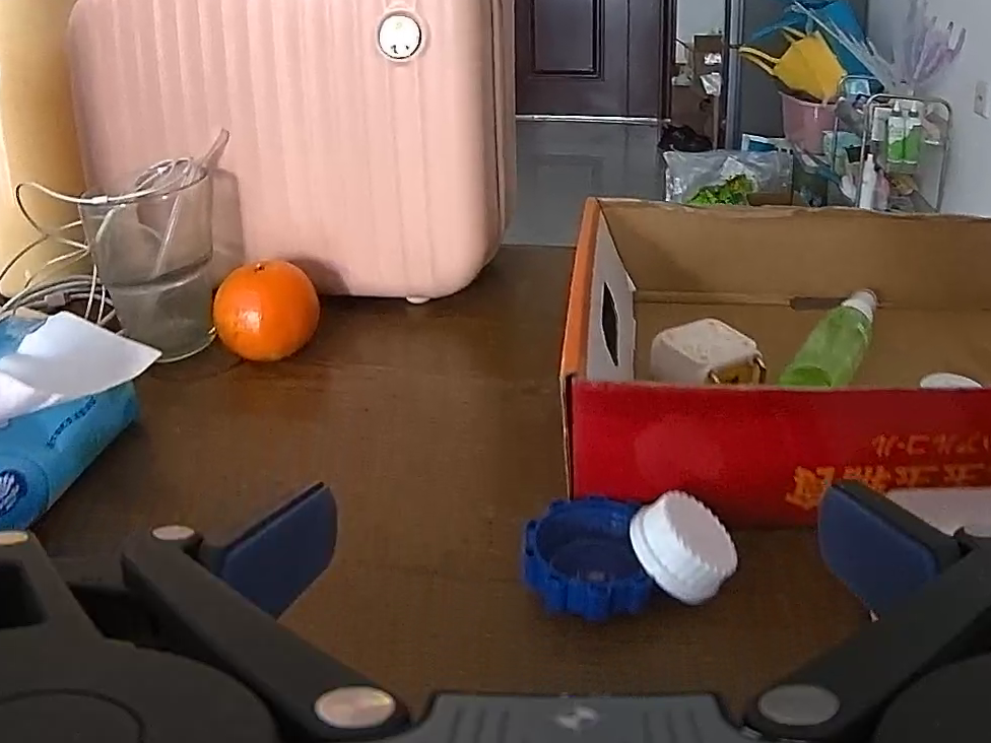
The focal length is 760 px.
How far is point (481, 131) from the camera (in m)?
0.443
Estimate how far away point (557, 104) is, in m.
4.749
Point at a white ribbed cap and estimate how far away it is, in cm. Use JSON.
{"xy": [687, 546], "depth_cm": 25.0}
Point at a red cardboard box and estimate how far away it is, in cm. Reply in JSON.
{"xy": [886, 435], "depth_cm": 27.3}
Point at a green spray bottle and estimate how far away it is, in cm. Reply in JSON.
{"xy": [830, 338], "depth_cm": 39.4}
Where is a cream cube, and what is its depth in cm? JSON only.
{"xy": [705, 355], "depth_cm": 36.6}
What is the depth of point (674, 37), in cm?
447.5
